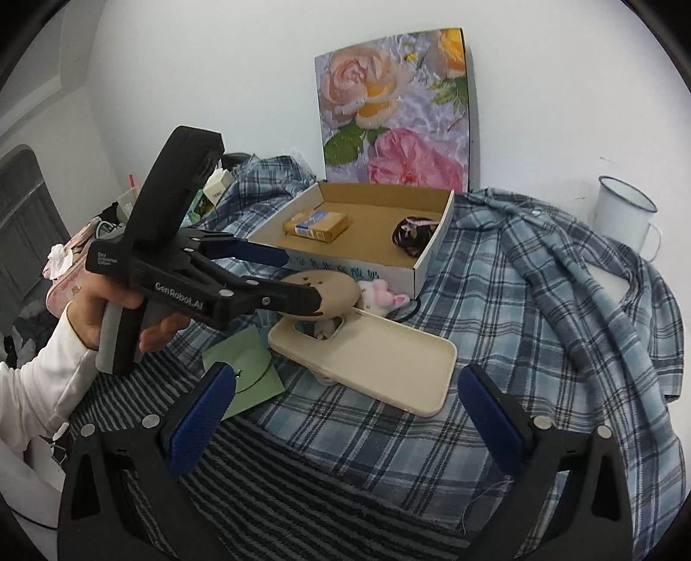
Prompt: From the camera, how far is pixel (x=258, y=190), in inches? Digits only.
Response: 20.2

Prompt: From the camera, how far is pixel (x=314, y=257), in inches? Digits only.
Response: 11.2

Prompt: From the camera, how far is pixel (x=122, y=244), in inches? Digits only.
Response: 4.6

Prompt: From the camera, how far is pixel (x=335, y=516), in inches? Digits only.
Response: 4.7

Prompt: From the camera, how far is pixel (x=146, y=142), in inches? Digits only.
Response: 38.7

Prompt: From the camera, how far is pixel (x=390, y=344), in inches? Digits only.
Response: 8.1

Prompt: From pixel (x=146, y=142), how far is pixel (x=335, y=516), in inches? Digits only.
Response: 66.0

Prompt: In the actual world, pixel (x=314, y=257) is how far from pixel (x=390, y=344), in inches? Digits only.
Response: 5.2

